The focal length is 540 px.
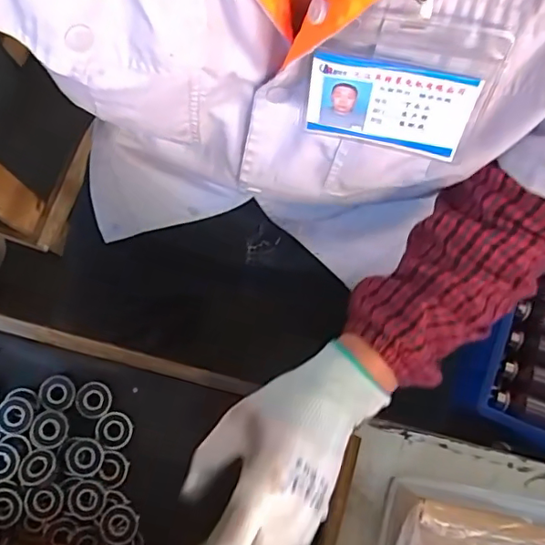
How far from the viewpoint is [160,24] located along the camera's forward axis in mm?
256

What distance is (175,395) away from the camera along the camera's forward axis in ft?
1.804

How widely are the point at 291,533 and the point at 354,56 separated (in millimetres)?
295

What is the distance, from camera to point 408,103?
0.950 feet

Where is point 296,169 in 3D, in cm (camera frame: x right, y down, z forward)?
(1.7, -7.2, 38.0)

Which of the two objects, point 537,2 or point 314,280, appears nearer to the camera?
point 537,2

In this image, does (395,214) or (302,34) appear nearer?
(302,34)

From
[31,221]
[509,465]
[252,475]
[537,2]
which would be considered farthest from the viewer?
[31,221]

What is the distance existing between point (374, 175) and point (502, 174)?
8.8 centimetres

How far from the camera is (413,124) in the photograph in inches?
11.79

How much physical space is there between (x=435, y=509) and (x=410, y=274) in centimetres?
16.8

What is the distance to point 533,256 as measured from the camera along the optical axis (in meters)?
0.365

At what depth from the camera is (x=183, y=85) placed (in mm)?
302

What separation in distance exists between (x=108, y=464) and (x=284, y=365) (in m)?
0.201

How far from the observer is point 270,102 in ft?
1.115

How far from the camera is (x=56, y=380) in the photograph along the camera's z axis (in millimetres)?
478

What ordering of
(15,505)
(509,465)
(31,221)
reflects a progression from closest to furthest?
(15,505) < (509,465) < (31,221)

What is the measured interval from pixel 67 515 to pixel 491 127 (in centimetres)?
43.3

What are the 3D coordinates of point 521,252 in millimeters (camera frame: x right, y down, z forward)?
(167, -13, 365)

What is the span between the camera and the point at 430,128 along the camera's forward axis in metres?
0.298

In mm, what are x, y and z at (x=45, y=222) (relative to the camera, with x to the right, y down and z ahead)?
(-462, -101, 1106)

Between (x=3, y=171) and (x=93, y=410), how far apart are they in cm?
64.7

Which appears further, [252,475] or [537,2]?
[252,475]
